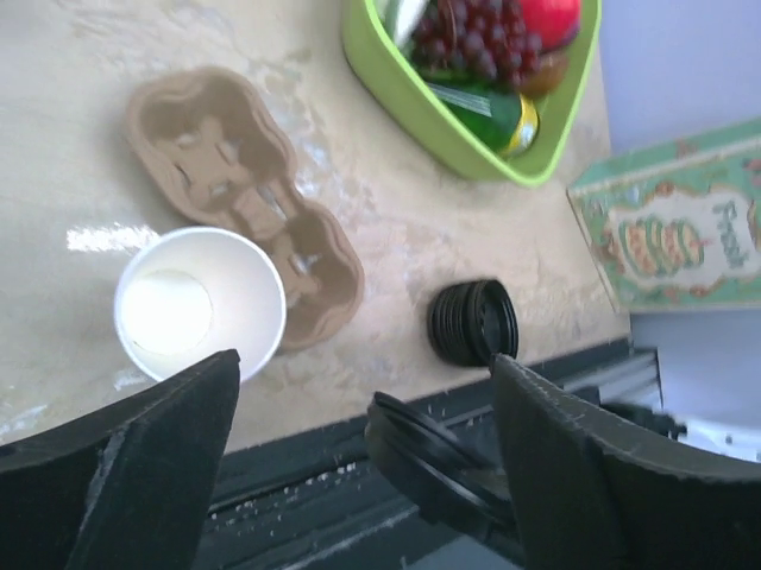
**Question:** How far back from the lens is the cup at 199,303? Round it.
**Answer:** About 14 in.

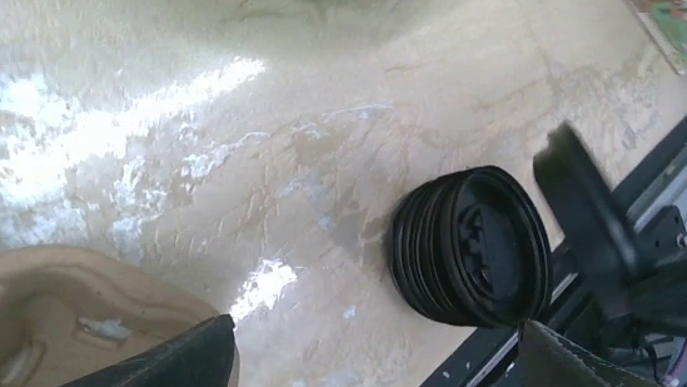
**Question:** How far back from the lens is the carrier at 68,311? Round it.
**Answer:** About 8 in.

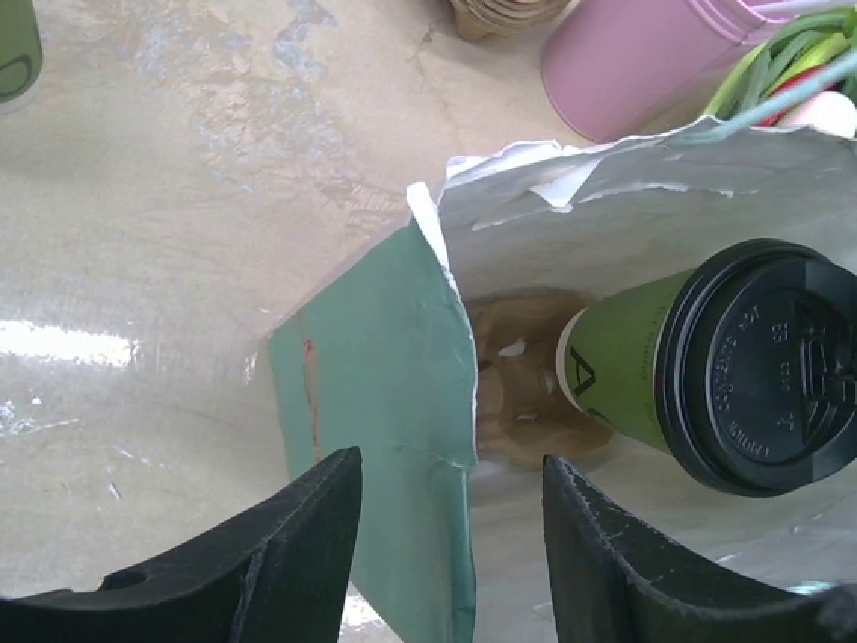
**Question:** How far back from the lens is the brown cardboard carrier at 519,395? Round it.
**Answer:** About 15 in.

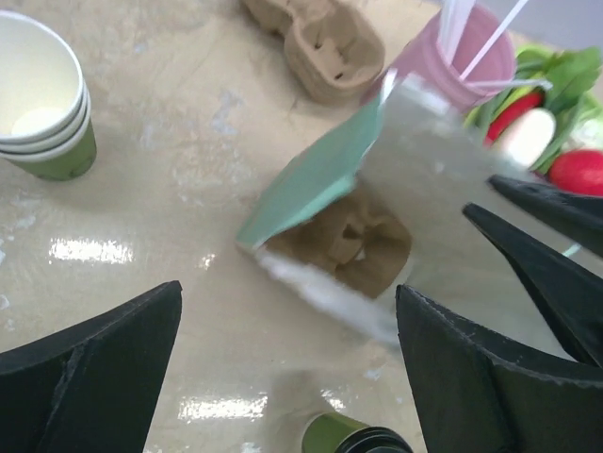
**Question:** How far back from the lens is the takeout coffee? Round it.
**Answer:** About 12 in.

